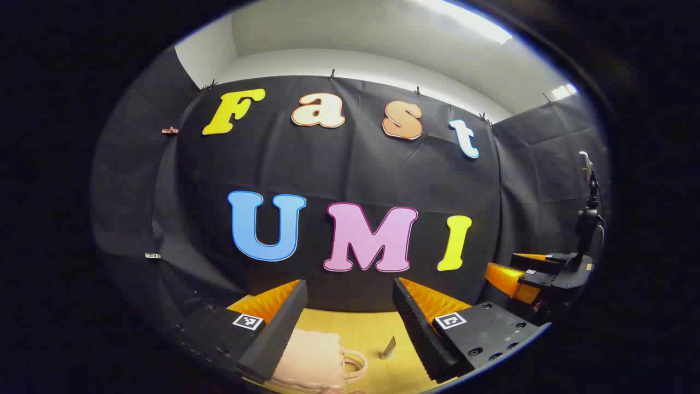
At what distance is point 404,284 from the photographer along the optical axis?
116 mm

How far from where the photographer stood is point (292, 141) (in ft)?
1.960

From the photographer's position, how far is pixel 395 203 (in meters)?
0.617

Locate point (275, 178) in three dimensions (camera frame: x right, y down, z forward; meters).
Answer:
(-0.266, -0.086, 0.584)

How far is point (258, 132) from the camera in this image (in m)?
0.583

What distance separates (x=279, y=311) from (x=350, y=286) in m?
0.610

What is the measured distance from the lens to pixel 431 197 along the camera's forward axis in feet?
2.055

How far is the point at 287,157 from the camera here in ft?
1.941

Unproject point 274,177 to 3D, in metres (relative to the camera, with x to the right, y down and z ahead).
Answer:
(-0.271, -0.091, 0.584)

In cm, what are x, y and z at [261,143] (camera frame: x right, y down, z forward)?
(-33.7, -24.5, 58.1)

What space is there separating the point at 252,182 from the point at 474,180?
930mm

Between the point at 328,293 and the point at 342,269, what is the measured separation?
139mm

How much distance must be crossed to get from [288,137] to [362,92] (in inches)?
16.00

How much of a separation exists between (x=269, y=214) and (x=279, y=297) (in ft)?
1.755

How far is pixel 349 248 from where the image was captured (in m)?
0.603

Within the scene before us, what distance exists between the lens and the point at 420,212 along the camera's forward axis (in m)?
0.621

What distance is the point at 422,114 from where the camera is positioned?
2.167 ft

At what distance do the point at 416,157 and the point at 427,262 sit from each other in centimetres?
47.7
